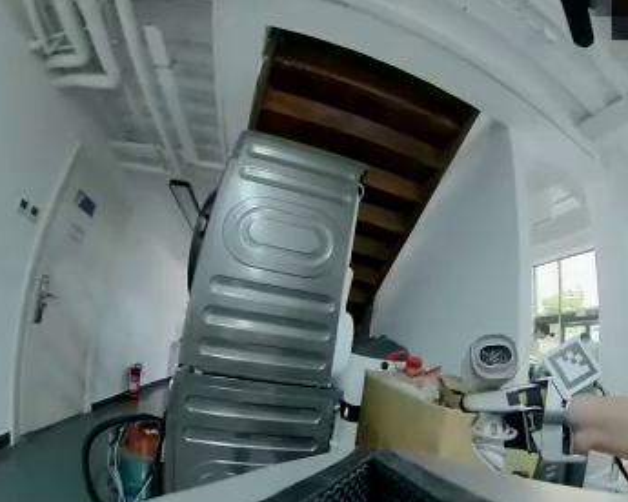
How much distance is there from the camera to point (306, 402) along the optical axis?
0.775 m

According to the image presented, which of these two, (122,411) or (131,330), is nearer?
(122,411)

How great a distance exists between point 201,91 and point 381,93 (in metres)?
1.316

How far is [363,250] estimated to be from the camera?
2.198m

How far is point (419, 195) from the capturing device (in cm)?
190.6

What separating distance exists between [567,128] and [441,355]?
1610 millimetres

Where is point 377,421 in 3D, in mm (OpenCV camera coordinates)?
(222, 632, 872)

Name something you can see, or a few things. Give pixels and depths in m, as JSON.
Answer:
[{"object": "dryer", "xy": [496, 361], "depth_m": 0.270}]

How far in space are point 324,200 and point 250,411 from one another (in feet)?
2.438

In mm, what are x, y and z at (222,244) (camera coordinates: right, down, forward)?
(-287, -25, 882)

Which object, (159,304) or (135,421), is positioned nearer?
(135,421)

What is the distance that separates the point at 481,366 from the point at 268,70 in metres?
1.738

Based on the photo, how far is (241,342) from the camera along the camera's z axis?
80.1 cm

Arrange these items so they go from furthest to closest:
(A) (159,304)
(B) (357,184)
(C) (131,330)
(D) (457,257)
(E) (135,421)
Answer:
(A) (159,304)
(C) (131,330)
(D) (457,257)
(E) (135,421)
(B) (357,184)

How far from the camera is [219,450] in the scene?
68.5cm

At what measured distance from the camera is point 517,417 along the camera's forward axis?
249mm

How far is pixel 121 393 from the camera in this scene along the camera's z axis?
2.731 meters

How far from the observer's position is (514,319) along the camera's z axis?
0.994 metres
